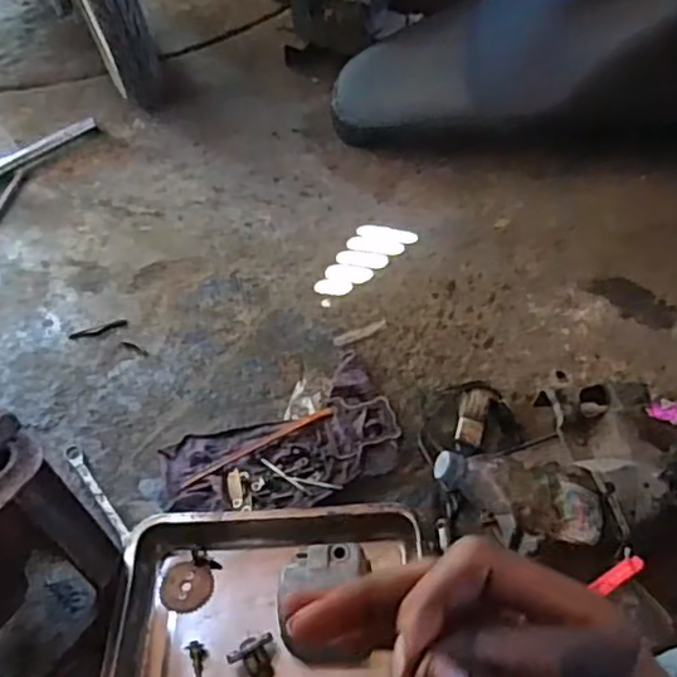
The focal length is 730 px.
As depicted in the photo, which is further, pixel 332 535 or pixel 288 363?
pixel 288 363

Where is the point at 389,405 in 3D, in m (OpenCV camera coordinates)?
(0.070, 0.096, 0.981)

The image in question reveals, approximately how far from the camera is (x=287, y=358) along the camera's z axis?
108.6cm

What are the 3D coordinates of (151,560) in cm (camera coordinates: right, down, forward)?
(-22.1, 26.6, 84.7)

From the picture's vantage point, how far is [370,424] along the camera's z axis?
963mm

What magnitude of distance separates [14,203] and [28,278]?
22.6 centimetres

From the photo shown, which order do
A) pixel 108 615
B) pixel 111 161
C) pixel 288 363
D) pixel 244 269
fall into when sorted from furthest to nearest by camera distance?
pixel 111 161, pixel 244 269, pixel 288 363, pixel 108 615

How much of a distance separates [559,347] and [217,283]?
1.851 ft

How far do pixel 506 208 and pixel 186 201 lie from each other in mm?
578

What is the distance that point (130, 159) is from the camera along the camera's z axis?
1.47 meters

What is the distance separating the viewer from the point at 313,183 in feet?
4.55

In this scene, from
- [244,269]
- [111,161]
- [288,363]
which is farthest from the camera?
[111,161]

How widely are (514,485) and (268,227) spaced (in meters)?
0.69

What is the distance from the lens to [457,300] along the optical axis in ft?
3.67

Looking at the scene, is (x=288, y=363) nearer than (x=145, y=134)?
Yes

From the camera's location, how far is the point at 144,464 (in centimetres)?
99.5

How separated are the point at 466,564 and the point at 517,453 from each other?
642mm

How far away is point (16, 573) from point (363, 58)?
3.605 ft

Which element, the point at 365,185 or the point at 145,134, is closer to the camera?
the point at 365,185

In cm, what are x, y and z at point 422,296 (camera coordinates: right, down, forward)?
(13.1, -6.0, 113.2)

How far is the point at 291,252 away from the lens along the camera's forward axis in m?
1.27

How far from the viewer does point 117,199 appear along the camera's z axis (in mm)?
1395

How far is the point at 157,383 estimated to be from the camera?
109.8cm
